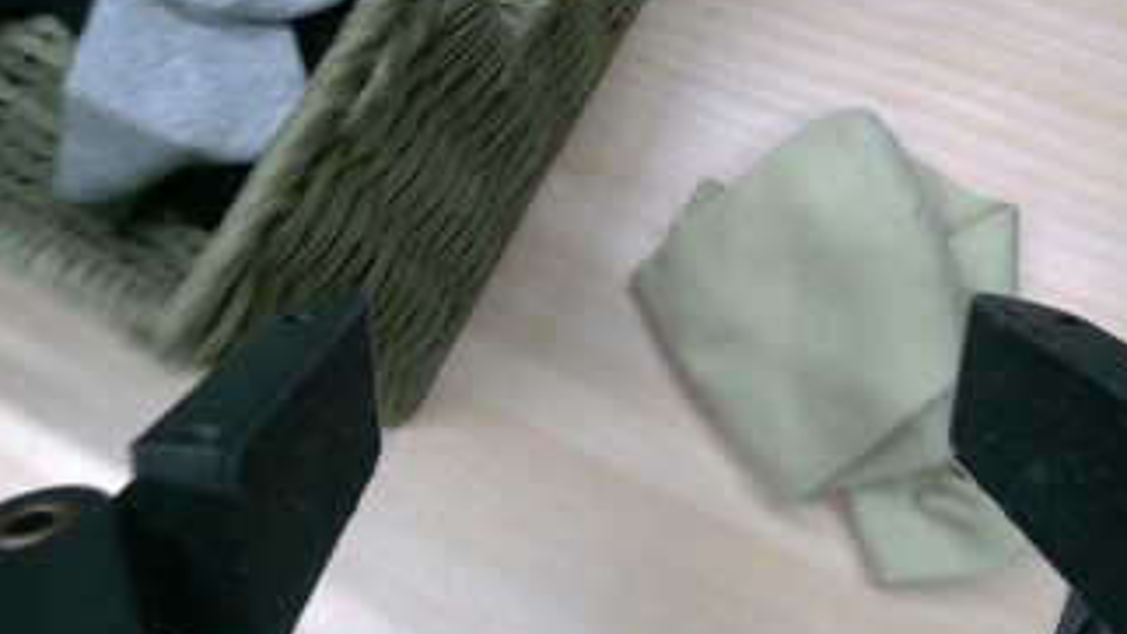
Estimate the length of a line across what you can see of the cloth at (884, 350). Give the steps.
Actual size ≈ 12.4 cm
Edge pixels: (760, 163), (1018, 551)
Size in pixels = √((1018 - 760)² + (551 - 163)²) = 466 px
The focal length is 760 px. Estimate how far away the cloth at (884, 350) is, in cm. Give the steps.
Distance = focal length · actual size / size in pixels = 760 · 12.4 / 466 = 20.2 cm
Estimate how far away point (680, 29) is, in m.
0.249
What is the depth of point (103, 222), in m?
0.244
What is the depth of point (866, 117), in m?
0.213
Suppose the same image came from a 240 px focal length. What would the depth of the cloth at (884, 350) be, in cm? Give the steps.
Distance = focal length · actual size / size in pixels = 240 · 12.4 / 466 = 6.4 cm
